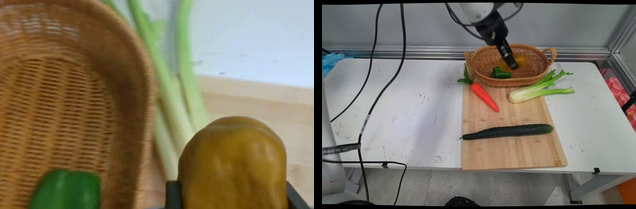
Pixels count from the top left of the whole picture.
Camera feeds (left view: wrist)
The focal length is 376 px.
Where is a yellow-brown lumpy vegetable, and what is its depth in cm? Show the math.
Location: (234, 185)
Endpoints: (182, 189), (285, 185)
Size in pixels = √((285 − 182)² + (189 − 185)²) = 103 px
Physical size ≈ 4.1 cm
Distance = focal length × physical size ÷ size in pixels = 376 × 4.1 ÷ 103 = 15.0 cm
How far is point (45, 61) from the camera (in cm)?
43.7
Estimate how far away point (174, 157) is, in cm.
37.4
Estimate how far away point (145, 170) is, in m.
0.330
